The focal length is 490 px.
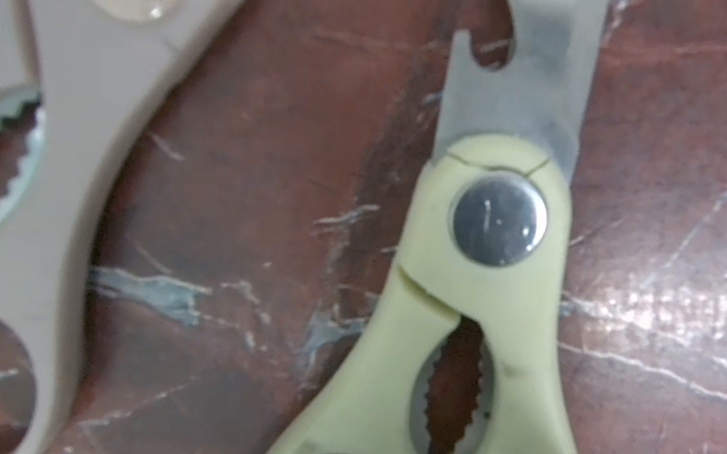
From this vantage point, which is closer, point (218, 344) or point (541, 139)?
point (541, 139)

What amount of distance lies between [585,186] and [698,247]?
2.4 centimetres

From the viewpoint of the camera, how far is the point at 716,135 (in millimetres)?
73

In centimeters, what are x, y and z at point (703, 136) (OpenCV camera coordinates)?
(5.7, -1.4, 7.3)

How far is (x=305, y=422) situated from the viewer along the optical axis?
96 mm

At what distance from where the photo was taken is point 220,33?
0.280ft

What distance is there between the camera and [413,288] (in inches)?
3.20

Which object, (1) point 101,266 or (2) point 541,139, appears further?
(1) point 101,266

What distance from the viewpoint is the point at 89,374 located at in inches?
4.48

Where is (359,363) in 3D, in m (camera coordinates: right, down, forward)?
(0.000, 0.023, 0.088)

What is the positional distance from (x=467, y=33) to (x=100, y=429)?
10.9 cm

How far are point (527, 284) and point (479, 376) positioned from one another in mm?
28

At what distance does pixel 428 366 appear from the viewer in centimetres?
8.7

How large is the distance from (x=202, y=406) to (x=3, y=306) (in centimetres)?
3.9

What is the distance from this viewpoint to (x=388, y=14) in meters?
0.08

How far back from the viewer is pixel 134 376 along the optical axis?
0.11 metres

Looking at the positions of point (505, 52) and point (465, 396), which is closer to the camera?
point (505, 52)
